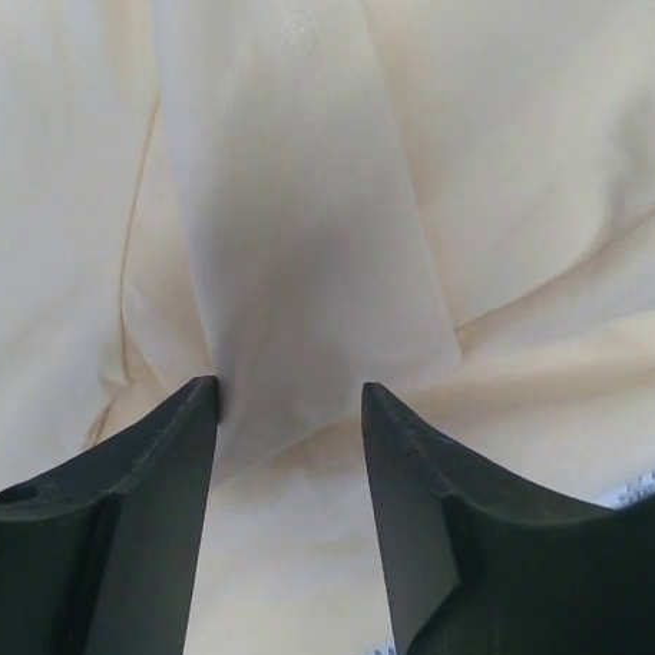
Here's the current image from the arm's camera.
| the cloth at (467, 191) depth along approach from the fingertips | 0.041m |
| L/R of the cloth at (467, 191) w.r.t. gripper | Right |
